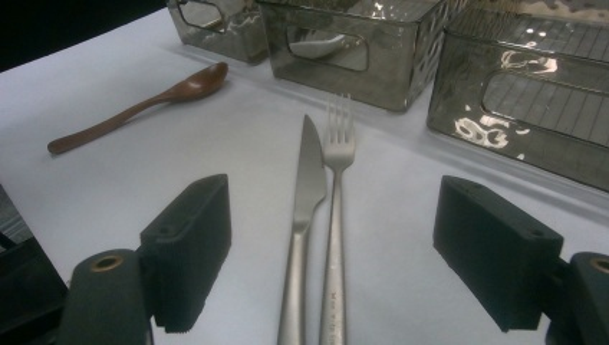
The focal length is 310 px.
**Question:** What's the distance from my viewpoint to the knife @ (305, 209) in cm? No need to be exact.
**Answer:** 20 cm

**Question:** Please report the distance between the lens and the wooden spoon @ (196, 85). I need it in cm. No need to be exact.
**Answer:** 31 cm

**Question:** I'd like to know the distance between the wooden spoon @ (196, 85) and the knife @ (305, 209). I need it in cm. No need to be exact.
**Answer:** 19 cm

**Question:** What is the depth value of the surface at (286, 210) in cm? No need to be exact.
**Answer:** 21 cm

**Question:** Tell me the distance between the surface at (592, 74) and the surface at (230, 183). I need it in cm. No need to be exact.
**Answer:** 22 cm

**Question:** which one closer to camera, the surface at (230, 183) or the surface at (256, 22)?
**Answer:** The surface at (230, 183)

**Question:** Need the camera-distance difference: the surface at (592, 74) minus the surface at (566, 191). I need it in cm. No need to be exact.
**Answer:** -4 cm

